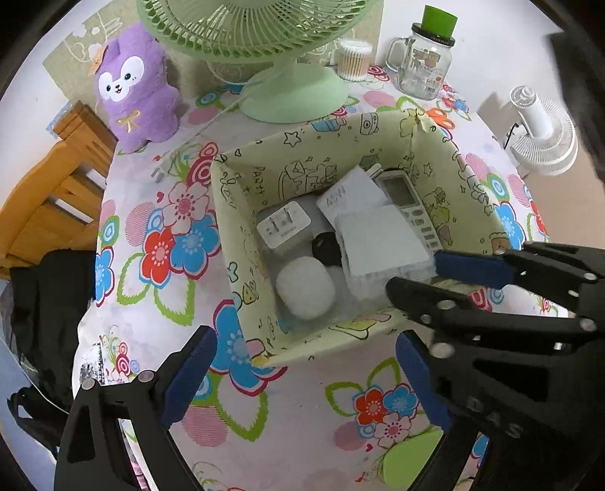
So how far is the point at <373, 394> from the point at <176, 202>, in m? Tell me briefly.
Approximately 0.313 m.
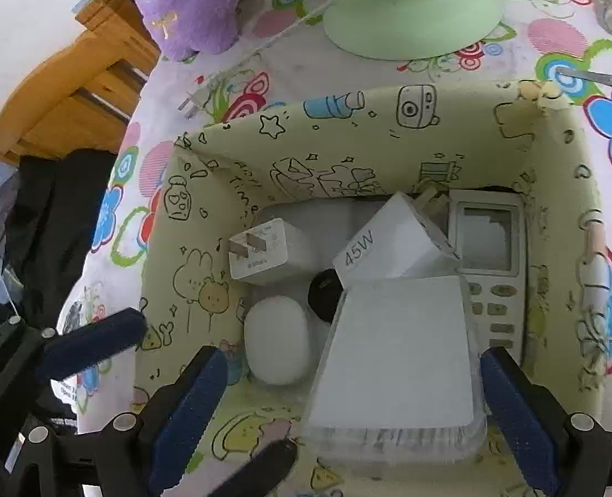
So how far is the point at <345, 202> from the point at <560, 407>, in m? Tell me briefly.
Approximately 0.176 m.
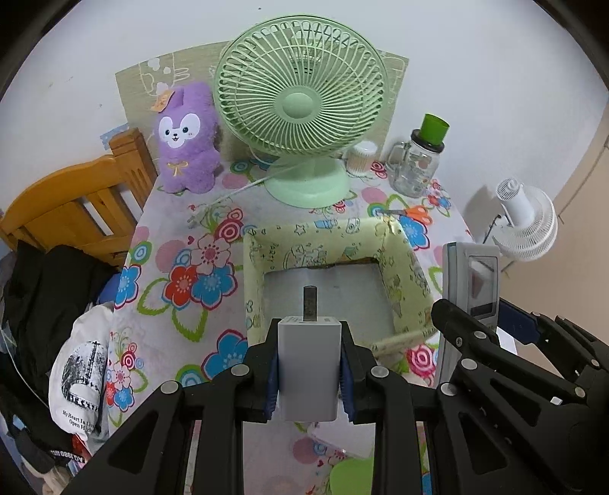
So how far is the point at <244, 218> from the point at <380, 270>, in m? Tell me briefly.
Approximately 0.244 m.
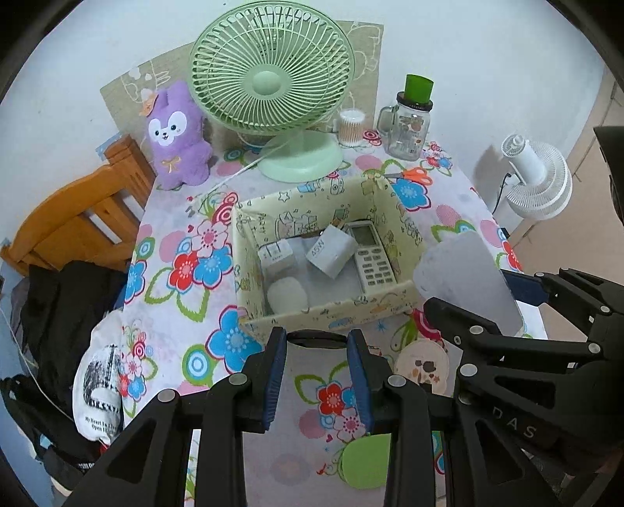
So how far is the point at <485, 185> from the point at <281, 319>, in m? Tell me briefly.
Approximately 1.000 m.
